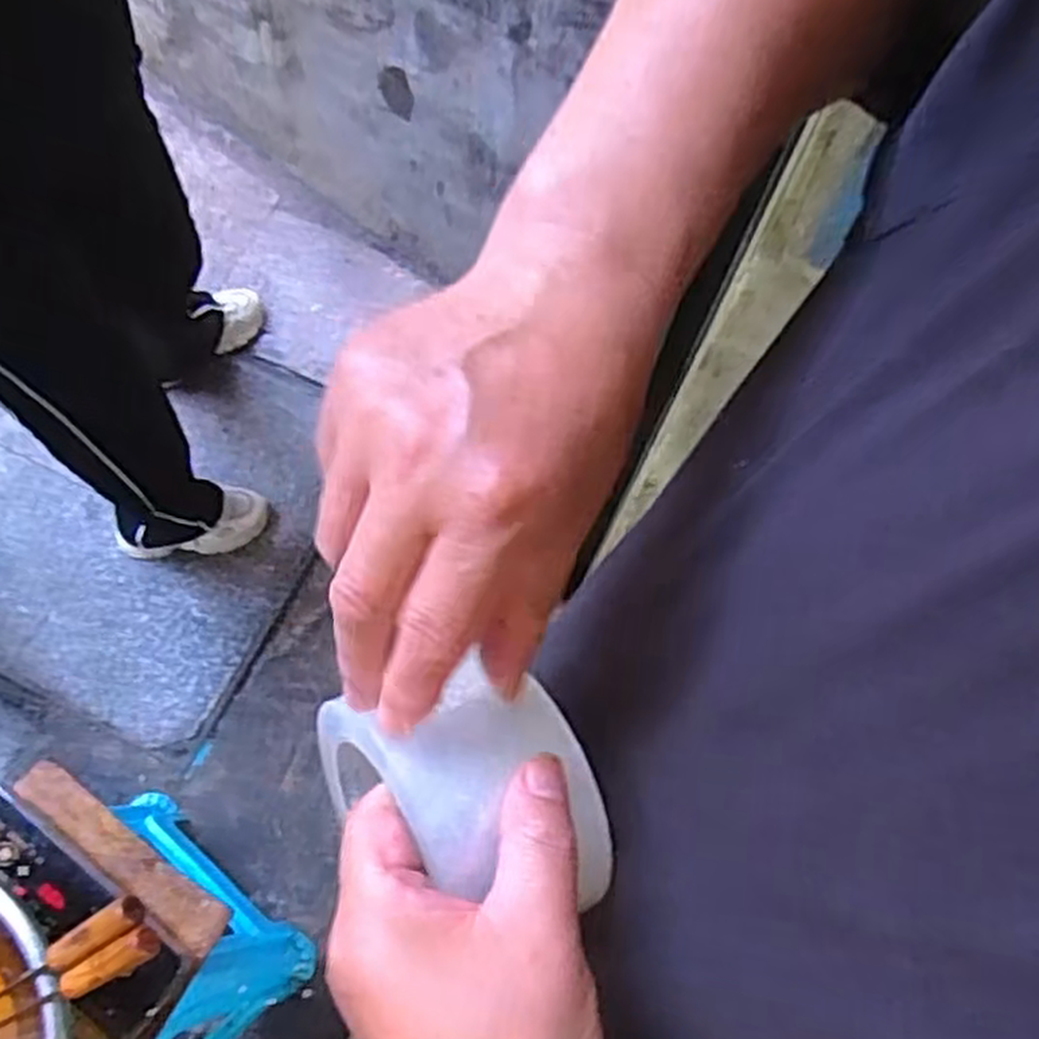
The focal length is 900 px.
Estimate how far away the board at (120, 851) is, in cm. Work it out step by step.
Edges: (21, 776), (216, 945)
True size ~ 26.9 cm
Apparent size = sqrt((216 - 21)**2 + (945 - 776)**2) = 258 px
Depth = focal length * true size / apparent size = 900 * 26.9 / 258 = 93.8 cm
